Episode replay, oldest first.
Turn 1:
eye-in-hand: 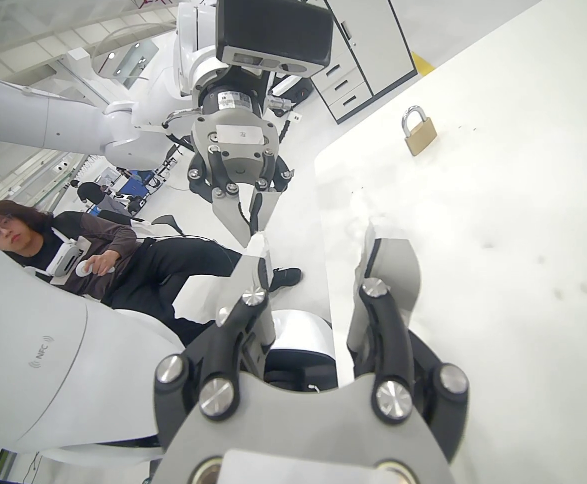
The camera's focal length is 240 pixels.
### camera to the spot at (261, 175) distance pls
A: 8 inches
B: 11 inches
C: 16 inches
A

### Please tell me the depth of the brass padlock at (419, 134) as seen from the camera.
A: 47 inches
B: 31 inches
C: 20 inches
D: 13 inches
D

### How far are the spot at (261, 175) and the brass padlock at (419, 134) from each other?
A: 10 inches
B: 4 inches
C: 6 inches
A

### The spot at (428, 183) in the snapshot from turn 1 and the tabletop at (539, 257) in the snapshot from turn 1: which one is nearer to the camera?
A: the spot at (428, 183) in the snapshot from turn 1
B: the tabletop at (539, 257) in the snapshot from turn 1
B

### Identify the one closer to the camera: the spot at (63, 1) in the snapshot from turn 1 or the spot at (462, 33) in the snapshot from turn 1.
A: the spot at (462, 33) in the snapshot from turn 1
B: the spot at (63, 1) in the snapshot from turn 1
A

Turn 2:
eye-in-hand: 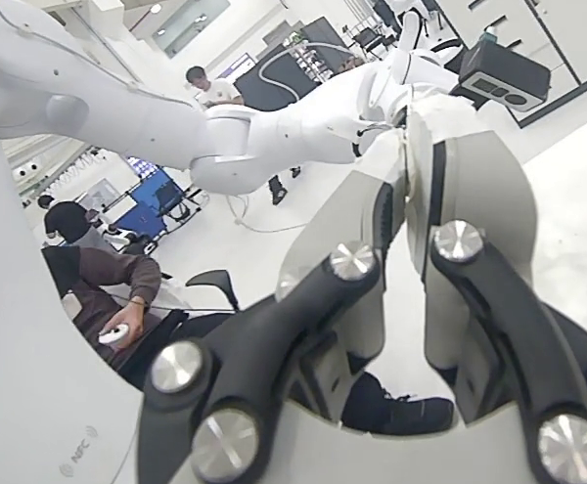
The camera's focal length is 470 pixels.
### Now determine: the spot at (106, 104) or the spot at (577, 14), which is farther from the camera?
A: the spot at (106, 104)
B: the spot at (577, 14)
B

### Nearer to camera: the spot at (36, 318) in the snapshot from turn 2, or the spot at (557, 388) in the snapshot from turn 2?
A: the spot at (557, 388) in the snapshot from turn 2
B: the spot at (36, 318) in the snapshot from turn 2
A

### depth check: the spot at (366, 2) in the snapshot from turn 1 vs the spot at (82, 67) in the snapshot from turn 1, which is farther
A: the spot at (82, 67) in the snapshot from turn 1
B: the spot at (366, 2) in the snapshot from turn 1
A

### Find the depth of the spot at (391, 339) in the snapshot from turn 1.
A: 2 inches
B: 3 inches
B

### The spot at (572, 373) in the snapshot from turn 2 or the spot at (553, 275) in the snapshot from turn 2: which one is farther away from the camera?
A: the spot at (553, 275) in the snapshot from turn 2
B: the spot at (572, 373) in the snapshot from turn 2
A

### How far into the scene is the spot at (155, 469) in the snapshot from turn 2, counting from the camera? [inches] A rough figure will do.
3 inches

